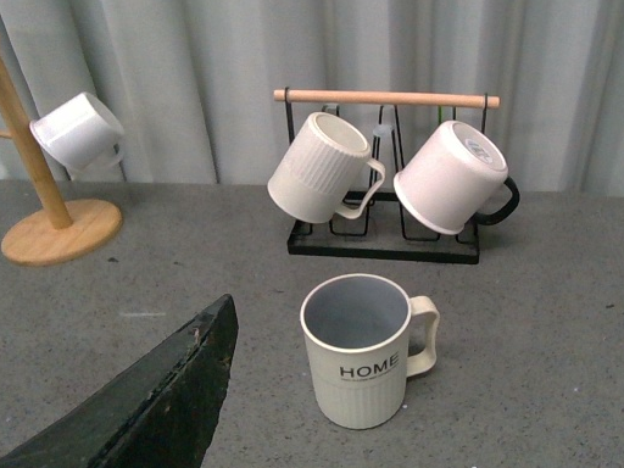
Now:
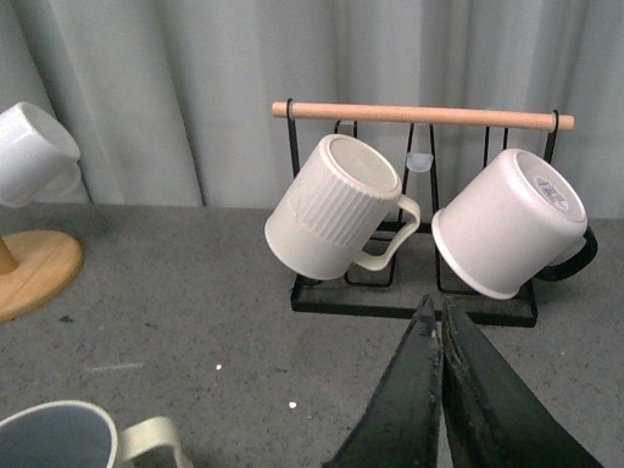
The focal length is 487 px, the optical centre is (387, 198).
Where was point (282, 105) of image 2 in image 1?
[281, 92]
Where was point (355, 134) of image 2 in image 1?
[337, 114]
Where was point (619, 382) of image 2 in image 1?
[538, 298]
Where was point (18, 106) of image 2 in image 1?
[83, 94]
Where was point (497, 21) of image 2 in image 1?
[451, 30]
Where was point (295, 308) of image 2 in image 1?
[290, 252]
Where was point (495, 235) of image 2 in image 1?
[437, 181]
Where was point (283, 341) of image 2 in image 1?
[281, 273]
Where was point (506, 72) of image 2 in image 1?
[459, 70]
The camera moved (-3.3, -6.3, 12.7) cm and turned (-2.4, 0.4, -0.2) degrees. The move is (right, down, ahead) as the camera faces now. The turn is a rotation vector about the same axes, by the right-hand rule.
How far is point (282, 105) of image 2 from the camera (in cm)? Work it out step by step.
In image 1: (281, 92)
Lens distortion: small
Corrected for the turn = (281, 92) rotated by (2.4, -0.4, 0.2) degrees = (277, 70)
Parallax in y = 70 - 105 = -35 px
Pixels from centre = 70 - 198 = -128 px
Depth = (focal length * move down - pixels from centre * move ahead) / parallax = (487 * (-6.3) - (-128) * 12.7) / (-35) = (-3068.1 - (-1625.6)) / (-35) = -1442.5 / (-35) = 41.2 cm
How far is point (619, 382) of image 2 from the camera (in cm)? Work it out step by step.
In image 1: (538, 298)
Lens distortion: small
Corrected for the turn = (538, 298) rotated by (2.4, -0.4, 0.2) degrees = (533, 277)
Parallax in y = 277 - 382 = -105 px
Pixels from centre = 277 - 198 = 79 px
Depth = (focal length * move down - pixels from centre * move ahead) / parallax = (487 * (-6.3) - 79 * 12.7) / (-105) = (-3068.1 - 1003.3) / (-105) = -4071.4 / (-105) = 38.8 cm
